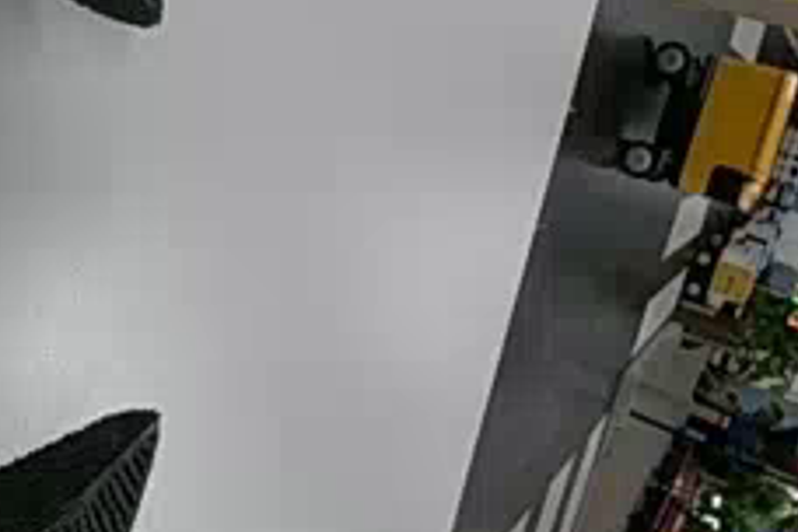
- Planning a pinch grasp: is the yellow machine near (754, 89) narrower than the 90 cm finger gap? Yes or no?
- Yes
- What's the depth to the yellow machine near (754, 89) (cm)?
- 376.3 cm.
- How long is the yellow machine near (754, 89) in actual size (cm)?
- Best guess, 67.4 cm.
